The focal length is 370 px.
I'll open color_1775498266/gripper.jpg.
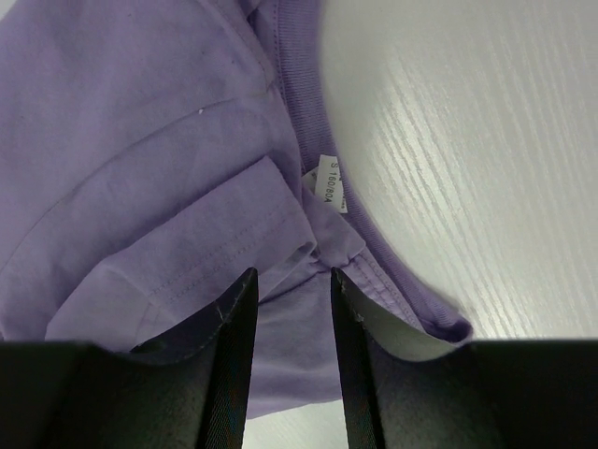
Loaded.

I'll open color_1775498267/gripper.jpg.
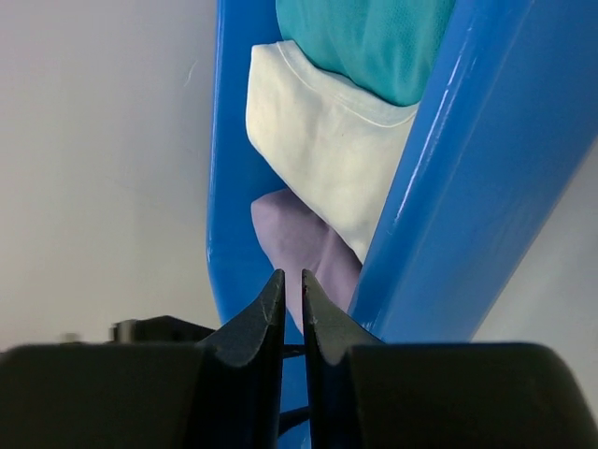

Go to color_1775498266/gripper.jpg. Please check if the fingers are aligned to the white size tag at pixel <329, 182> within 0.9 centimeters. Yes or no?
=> no
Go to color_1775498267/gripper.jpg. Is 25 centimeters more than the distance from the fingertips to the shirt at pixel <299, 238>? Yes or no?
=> yes
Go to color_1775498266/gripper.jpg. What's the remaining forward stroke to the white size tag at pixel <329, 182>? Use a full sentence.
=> Projected onto the approach axis, the distance from the fingertips to the white size tag at pixel <329, 182> comes to 4 centimeters.
